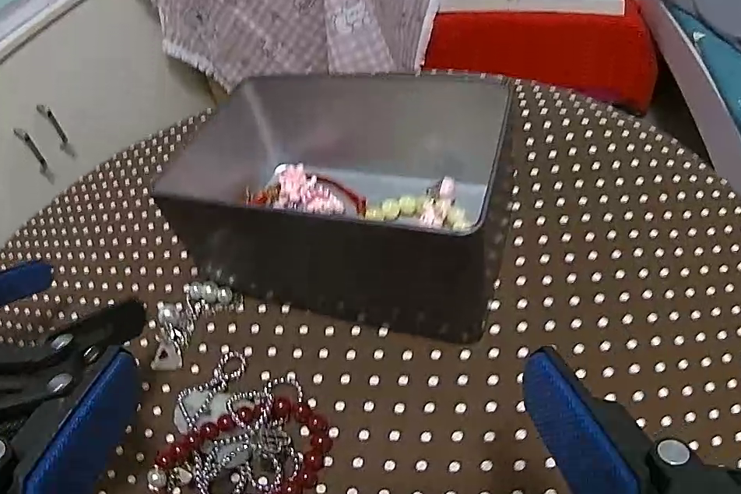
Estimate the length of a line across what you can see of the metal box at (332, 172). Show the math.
True size ≈ 11.3 cm
Opposite edges: (319, 312), (342, 75)
Size in the image = √((342 - 319)² + (312 - 75)²) = 238 px
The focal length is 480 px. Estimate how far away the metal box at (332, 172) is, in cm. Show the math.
Depth = focal length × true size / size in the image = 480 × 11.3 / 238 = 22.8 cm
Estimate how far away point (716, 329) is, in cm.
15.5
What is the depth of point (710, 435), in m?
0.127
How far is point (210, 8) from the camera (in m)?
1.001
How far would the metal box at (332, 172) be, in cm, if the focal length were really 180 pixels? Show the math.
Depth = focal length × true size / size in the image = 180 × 11.3 / 238 = 8.5 cm
